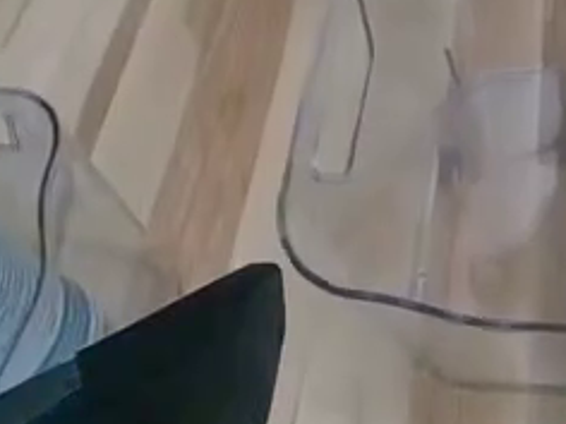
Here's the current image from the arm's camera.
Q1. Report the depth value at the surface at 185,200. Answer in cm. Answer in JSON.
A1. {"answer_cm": 37.9}

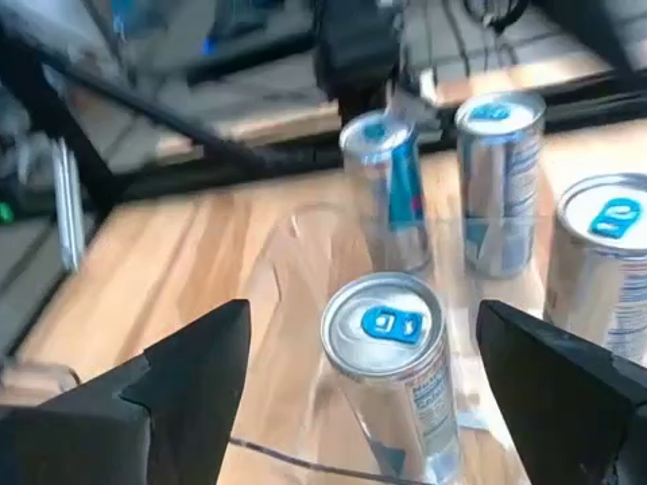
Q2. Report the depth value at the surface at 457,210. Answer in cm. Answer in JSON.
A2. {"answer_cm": 42.2}

